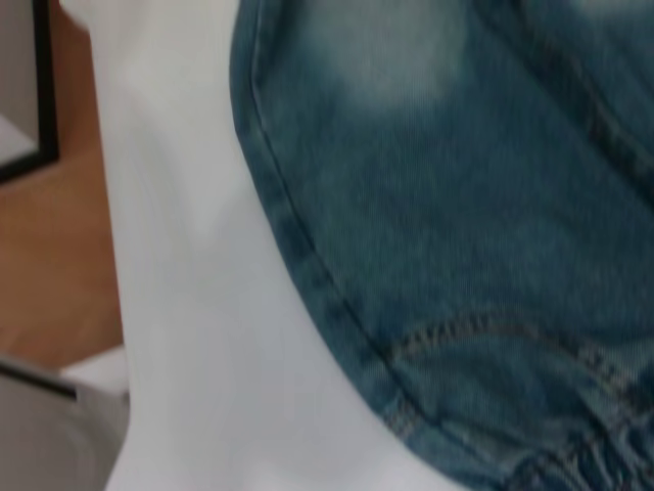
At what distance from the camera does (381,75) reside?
1.282ft

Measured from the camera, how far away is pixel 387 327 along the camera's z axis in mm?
317

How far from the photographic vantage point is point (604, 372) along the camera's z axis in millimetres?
283

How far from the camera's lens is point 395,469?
0.289 metres

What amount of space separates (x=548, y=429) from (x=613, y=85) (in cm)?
19.2

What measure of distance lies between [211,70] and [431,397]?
0.282 meters

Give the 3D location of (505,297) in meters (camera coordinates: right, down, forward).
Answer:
(0.085, 0.025, 0.309)

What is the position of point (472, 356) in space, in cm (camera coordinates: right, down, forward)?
(6.7, 5.3, 30.1)

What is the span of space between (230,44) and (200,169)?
10.4cm

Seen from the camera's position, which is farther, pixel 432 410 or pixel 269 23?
pixel 269 23

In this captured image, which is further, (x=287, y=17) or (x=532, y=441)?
(x=287, y=17)

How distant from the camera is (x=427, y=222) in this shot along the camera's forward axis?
0.337m

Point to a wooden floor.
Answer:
(51, 266)

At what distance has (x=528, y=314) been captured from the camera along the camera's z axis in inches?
11.92

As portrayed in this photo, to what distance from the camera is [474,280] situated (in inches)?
12.45

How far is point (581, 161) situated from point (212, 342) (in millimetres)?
221

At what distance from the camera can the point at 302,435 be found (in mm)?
306
